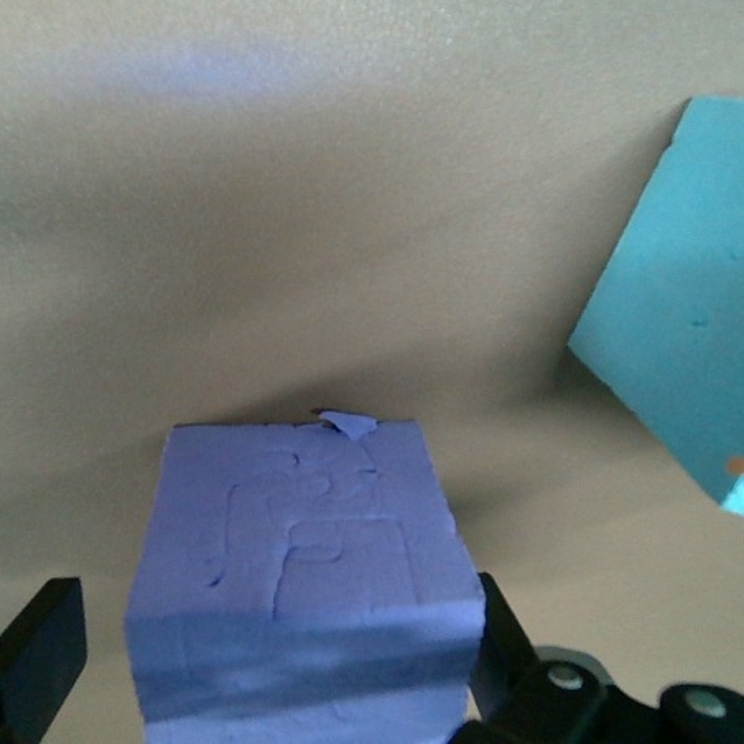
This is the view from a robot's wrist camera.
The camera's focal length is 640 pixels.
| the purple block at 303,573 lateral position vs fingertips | Right: 8 millimeters. |
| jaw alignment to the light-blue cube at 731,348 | Right: 74 millimeters; up: 68 millimeters. |
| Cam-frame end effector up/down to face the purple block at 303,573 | Up. |
